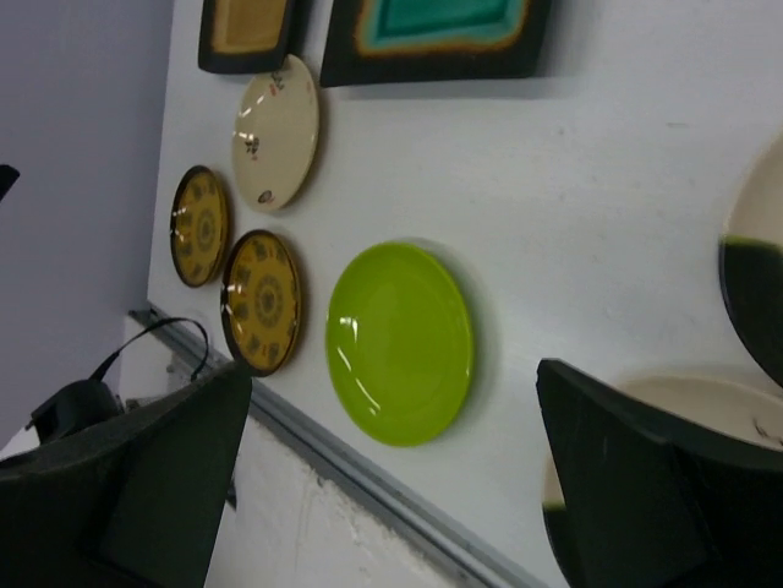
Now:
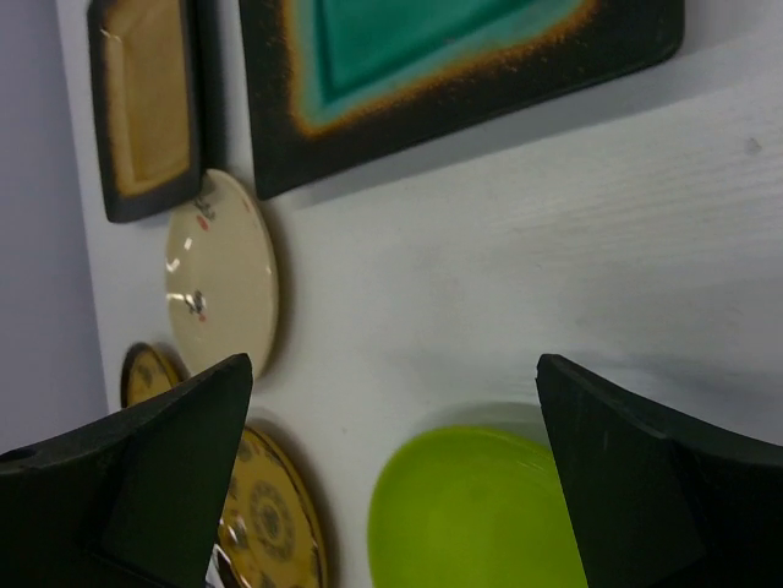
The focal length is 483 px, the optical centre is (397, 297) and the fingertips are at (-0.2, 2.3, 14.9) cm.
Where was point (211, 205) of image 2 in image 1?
[283, 79]
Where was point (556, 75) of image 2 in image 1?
[489, 67]
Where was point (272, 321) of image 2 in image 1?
[304, 171]
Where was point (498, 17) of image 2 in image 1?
[477, 24]
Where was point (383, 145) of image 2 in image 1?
[402, 77]
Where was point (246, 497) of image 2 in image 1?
[255, 285]
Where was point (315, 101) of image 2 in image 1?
[371, 33]
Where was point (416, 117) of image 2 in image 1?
[423, 66]
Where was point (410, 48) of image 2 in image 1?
[431, 23]
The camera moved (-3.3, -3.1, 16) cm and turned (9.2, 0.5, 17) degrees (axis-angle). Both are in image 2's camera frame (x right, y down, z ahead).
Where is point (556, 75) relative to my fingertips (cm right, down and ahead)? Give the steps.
Same point in image 1: (489, 67)
Lens distortion: small
Without the rotation = (489, 67) rotated by (-9.2, -0.5, -17) degrees = (423, 141)
Disparity in x = 423 - 556 = -133 px
Pixels from centre = 423 - 397 = 26 px
Depth = (focal length × move right - pixels from centre × move ahead) / disparity = (483 × (-3.3) - 26 × 16) / (-133) = (-1593.9 - 416) / (-133) = -2009.9 / (-133) = 15.1 cm
Right of the camera = (x - centre x) × depth / focal length = (556 - 397) × 15.1 / 483 = 5.0 cm
Down from the camera = (y - centre y) × depth / focal length = (75 - 297) × 15.1 / 483 = -6.9 cm
From the fingertips = (right, down, depth) - fingertips = (5.0, -6.9, 15.1) - (-0.2, 2.3, 14.9) = (5.2, -9.2, 0.2) cm
If I closed now, would that point be between the fingertips? no
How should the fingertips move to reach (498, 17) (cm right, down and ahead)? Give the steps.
Same point in image 1: (477, 24)
Lens distortion: small
Without the rotation = (477, 24) rotated by (-9.2, -0.5, -17) degrees = (401, 108)
Disparity in x = 401 - 498 = -97 px
Pixels from centre = 401 - 397 = 4 px
Depth = (focal length × move right - pixels from centre × move ahead) / disparity = (483 × (-3.3) - 4 × 16) / (-97) = (-1593.9 - 64) / (-97) = -1657.9 / (-97) = 17.1 cm
Right of the camera ≈ 3.6 cm
Down from the camera ≈ -10.1 cm
From the fingertips = (right, down, depth) - fingertips = (3.6, -10.1, 17.1) - (-0.2, 2.3, 14.9) = (3.8, -12.4, 2.2) cm
If I closed now, would that point be between the fingertips? no
